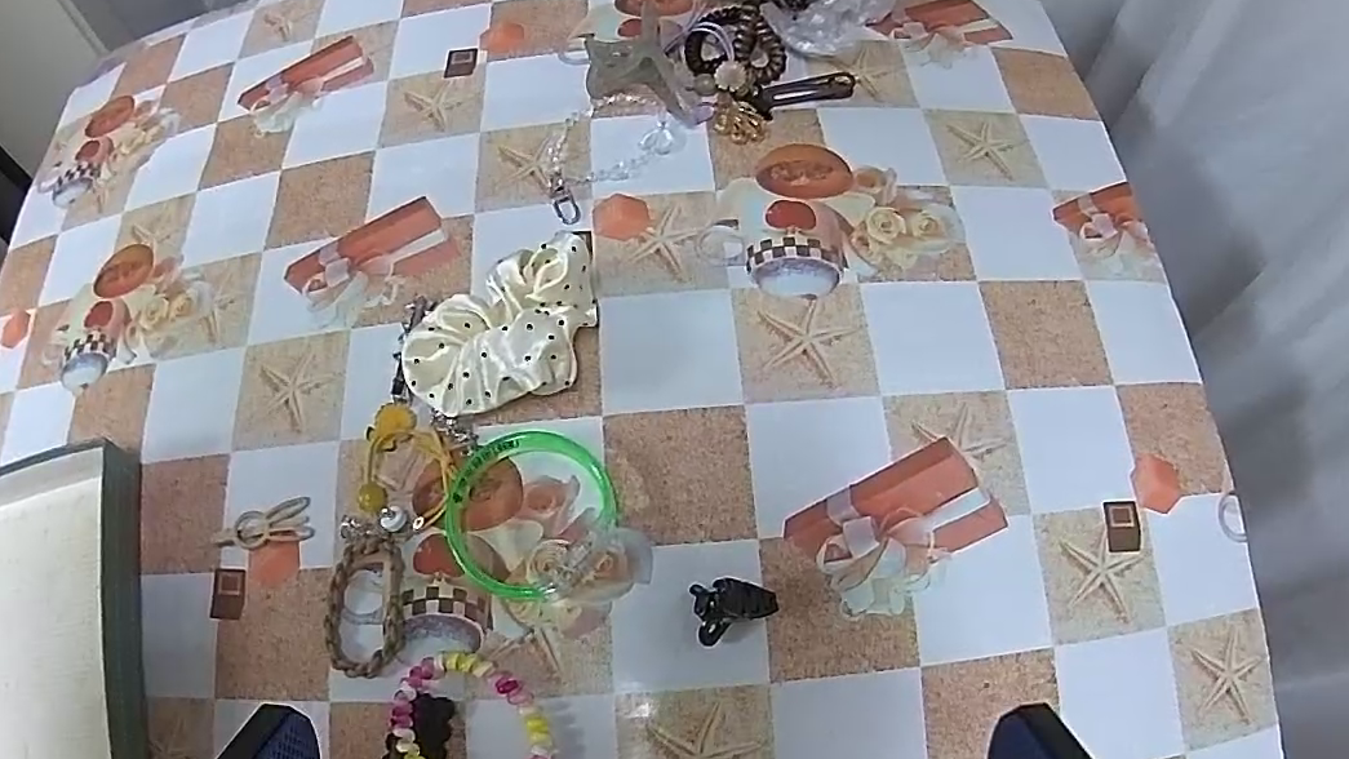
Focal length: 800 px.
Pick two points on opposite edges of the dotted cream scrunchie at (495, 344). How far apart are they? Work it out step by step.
True span ≈ 9.6 cm
Edges: (403, 369), (595, 301)
Span in the image = √((595 - 403)² + (369 - 301)²) = 204 px
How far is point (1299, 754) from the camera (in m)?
0.47
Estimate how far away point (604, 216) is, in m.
0.41
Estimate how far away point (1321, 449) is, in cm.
42.2
